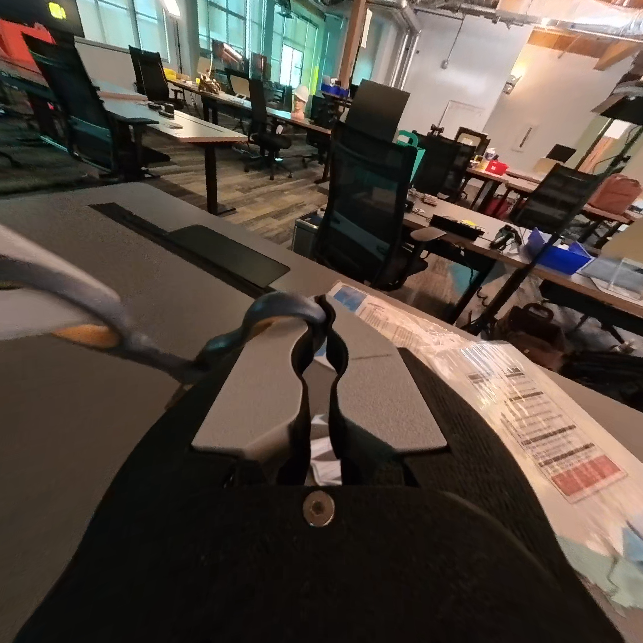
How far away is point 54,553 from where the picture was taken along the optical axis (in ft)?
0.636

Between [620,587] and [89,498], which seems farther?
[620,587]

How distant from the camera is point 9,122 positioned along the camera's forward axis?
10.810 feet

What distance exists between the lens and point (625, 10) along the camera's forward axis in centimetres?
389.7

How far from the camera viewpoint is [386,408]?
0.243ft

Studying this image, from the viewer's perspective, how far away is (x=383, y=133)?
149.0 centimetres

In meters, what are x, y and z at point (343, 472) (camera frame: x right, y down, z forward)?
(0.022, 0.153, 0.274)

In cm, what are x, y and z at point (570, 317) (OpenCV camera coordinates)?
(231.7, -3.9, 251.0)

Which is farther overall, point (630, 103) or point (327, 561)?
point (630, 103)

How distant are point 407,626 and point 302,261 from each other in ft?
1.898

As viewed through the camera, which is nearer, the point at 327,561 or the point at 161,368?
the point at 327,561

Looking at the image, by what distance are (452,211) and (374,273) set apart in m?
0.957

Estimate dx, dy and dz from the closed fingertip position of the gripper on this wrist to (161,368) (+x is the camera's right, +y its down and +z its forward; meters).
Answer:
(-0.179, 0.066, 0.149)

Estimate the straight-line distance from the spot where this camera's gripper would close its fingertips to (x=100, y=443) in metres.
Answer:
0.260

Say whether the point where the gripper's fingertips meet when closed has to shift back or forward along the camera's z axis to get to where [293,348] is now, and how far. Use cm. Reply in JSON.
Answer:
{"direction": "back", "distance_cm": 5.7}

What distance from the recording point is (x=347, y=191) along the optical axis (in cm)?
124.1

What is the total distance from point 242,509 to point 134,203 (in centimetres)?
77.5

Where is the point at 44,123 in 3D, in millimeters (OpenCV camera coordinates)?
(-3044, -2173, 2959)

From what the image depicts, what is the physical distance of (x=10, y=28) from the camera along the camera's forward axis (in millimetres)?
2546

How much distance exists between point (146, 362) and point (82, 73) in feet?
7.397

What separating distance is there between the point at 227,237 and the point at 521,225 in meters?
3.806

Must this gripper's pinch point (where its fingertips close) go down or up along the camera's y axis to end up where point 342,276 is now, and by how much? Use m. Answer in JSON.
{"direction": "up", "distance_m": 0.083}

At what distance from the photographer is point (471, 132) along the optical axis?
4.435 meters

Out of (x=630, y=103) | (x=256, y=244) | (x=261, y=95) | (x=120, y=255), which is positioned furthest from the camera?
(x=261, y=95)

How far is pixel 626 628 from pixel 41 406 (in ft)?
1.847

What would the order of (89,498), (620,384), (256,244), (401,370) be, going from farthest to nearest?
(620,384), (256,244), (89,498), (401,370)

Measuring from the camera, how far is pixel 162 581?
4.2cm
